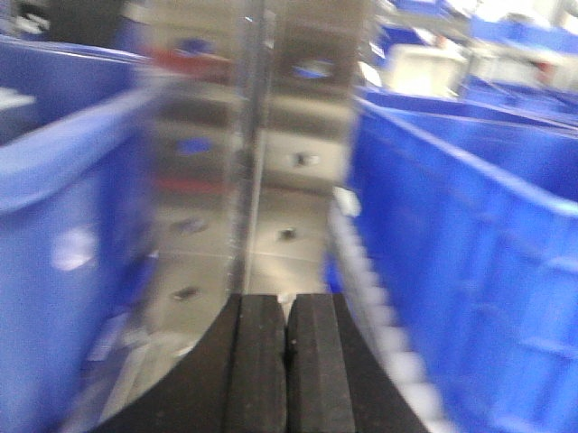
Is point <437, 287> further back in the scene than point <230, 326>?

yes

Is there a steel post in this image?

yes

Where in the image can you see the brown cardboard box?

no brown cardboard box in view

